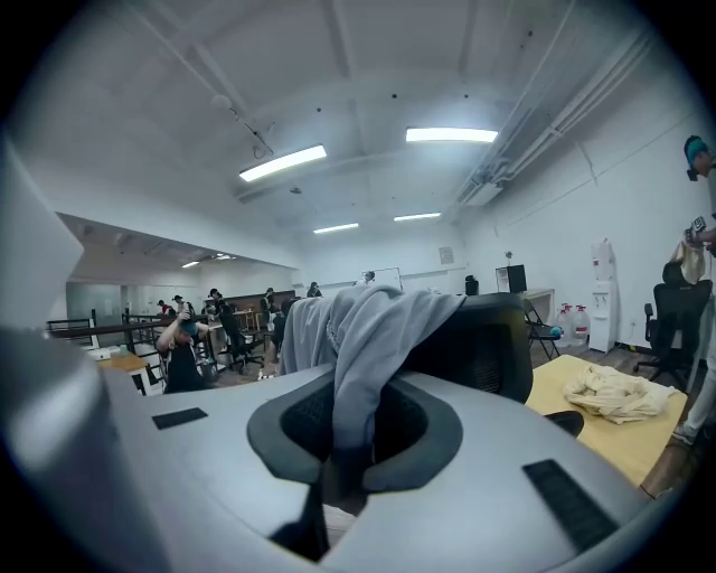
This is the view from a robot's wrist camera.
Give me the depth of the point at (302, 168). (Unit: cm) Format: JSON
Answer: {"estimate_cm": 291}
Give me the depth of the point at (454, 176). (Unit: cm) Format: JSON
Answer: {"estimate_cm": 321}
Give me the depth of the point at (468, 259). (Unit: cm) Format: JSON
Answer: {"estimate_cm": 474}
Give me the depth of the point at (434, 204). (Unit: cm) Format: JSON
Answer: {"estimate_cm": 443}
